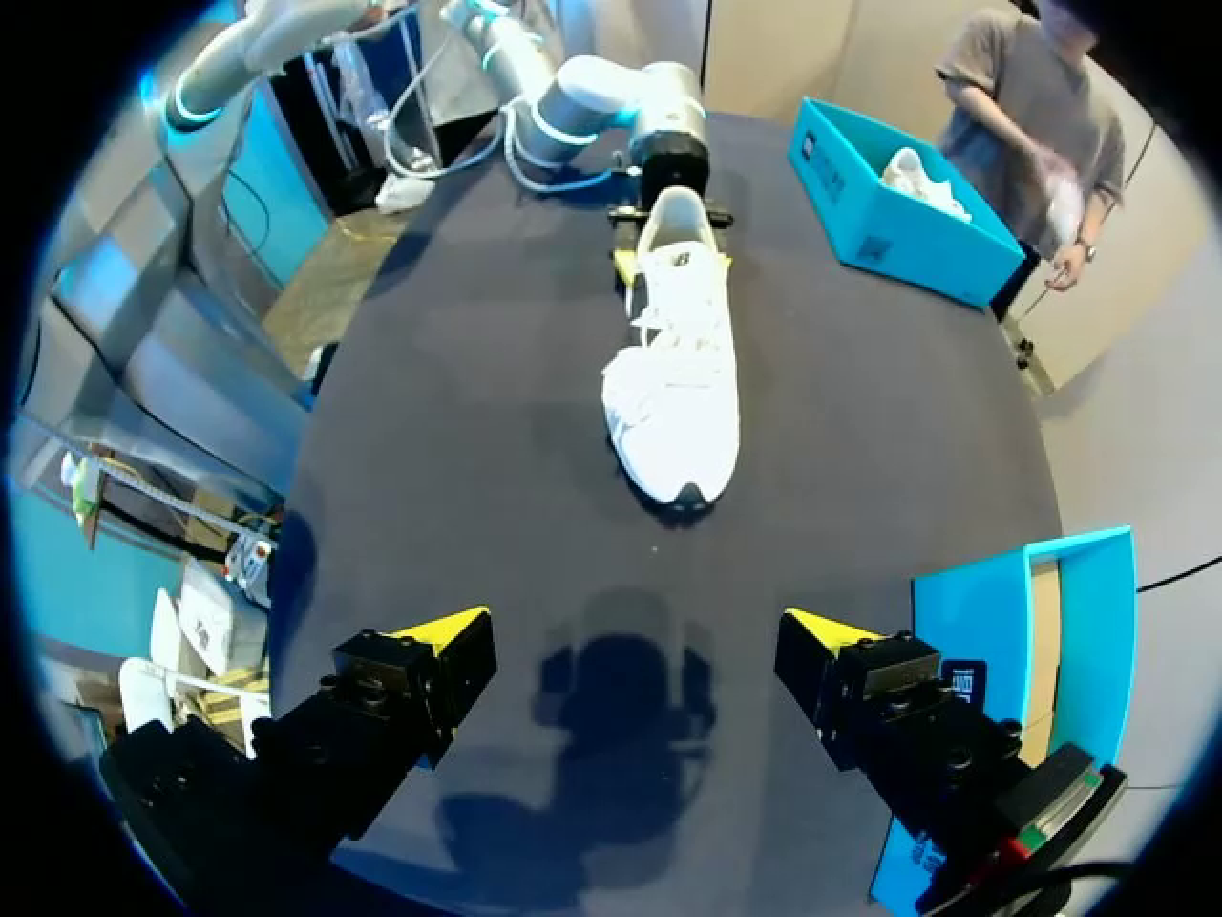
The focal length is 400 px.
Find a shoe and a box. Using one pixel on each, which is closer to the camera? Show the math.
Shoe: at (673, 383), depth ≈ 28.7 cm
Box: at (884, 230), depth ≈ 37.3 cm
Comparison: 28.7 < 37.3
Closer: shoe
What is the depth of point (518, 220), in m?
0.460
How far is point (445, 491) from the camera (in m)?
0.327
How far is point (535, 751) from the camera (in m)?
0.254
